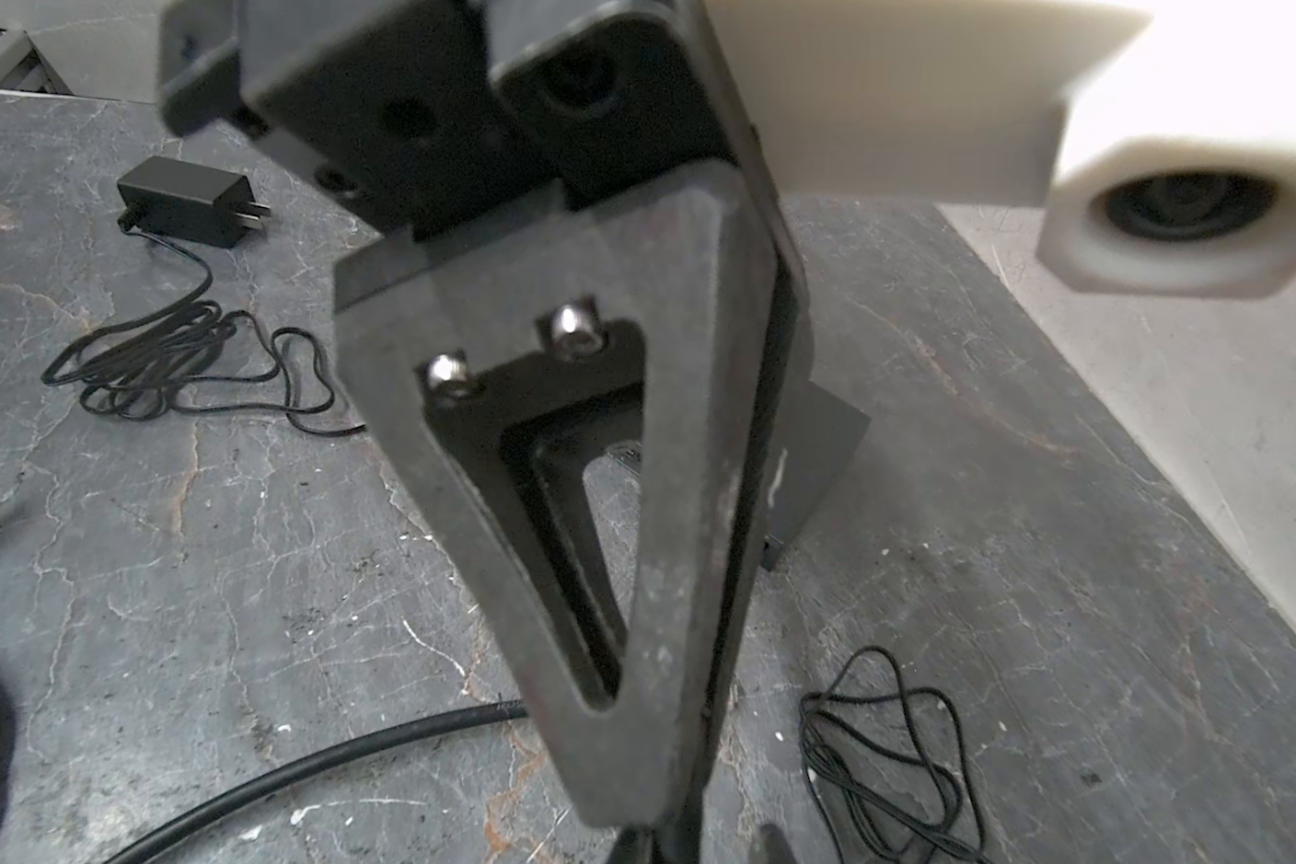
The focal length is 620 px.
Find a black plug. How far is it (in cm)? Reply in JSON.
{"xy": [192, 202], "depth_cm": 33.3}
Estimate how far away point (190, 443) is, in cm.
27.0
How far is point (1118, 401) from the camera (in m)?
0.438
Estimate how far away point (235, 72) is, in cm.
7.5
